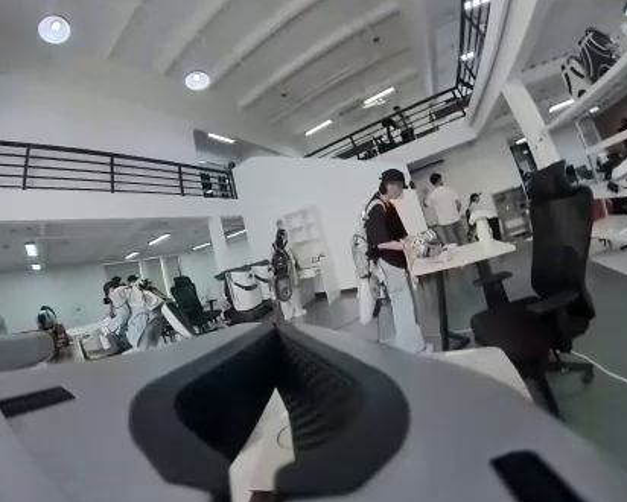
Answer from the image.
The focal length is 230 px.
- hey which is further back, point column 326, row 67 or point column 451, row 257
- Point column 326, row 67 is deeper.
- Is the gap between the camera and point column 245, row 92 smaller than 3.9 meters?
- No
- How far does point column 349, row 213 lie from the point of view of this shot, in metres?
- The depth is 4.34 meters.
